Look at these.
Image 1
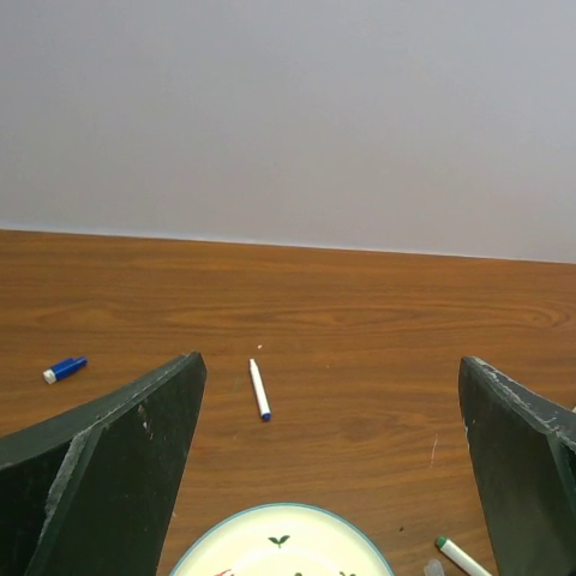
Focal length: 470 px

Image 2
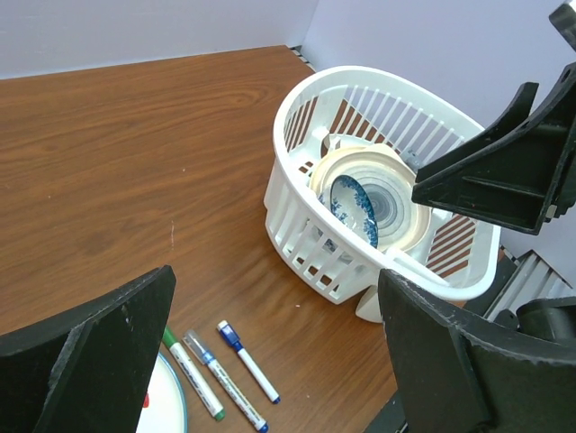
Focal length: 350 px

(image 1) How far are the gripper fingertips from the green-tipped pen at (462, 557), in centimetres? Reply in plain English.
The gap from the gripper tips to the green-tipped pen at (462, 557) is around 39.4 centimetres.
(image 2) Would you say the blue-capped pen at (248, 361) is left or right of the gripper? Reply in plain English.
Measured against the claw, the blue-capped pen at (248, 361) lies left.
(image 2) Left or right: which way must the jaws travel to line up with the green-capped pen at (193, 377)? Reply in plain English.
Relative to the end effector, the green-capped pen at (193, 377) falls on the left.
